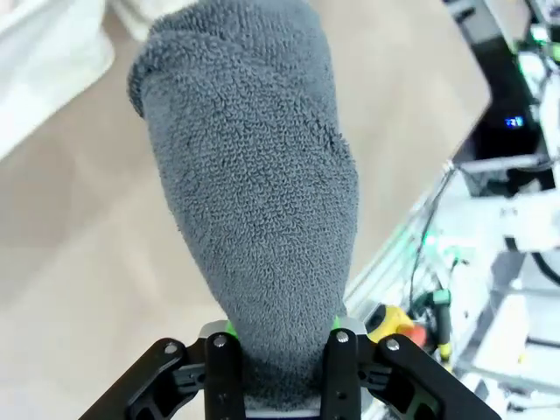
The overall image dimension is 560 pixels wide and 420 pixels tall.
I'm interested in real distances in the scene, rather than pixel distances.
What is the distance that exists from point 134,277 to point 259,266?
0.622 ft

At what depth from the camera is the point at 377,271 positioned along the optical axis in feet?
1.829

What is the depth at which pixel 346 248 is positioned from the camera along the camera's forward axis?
0.336 ft

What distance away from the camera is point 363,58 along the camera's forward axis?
0.365m

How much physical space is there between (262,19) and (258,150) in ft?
0.130

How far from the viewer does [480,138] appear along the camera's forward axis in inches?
71.74

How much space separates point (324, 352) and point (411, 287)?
0.563 metres

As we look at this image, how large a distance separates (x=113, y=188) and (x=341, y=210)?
0.685 ft

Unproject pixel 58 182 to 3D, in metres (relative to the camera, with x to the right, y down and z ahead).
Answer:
(-0.179, -0.027, 0.213)

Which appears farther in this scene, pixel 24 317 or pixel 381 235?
pixel 381 235

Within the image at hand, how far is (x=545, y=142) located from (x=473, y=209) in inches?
51.00

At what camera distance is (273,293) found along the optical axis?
9.7 centimetres

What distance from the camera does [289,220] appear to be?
3.59 inches

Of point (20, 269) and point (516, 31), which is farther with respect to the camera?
point (516, 31)

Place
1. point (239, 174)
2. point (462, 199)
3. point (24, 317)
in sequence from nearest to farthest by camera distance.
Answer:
point (239, 174)
point (24, 317)
point (462, 199)

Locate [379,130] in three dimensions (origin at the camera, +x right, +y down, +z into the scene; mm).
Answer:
(124, -104, 370)

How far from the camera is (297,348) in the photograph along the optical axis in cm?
10.2

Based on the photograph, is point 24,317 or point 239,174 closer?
point 239,174

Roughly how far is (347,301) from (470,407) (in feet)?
1.537

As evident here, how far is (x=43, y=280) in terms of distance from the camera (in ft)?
0.673

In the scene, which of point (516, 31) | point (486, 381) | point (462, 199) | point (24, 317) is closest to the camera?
point (24, 317)

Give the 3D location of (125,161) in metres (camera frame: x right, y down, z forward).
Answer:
(-0.128, -0.045, 0.240)

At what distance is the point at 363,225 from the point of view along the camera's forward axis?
13.82 inches
